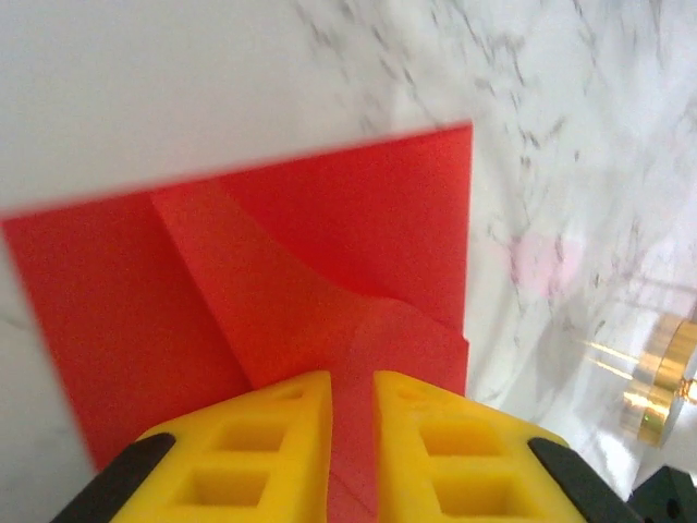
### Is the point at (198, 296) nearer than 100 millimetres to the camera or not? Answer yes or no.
Yes.

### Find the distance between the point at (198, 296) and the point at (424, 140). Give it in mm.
It's about 58 millimetres.

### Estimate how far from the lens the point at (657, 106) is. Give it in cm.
Somewhere near 20.6 centimetres.

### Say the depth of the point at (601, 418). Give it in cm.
Looks like 31.4 centimetres.

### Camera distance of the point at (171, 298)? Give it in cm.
Its depth is about 6.3 centimetres.

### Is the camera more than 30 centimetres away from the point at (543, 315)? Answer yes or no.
No.

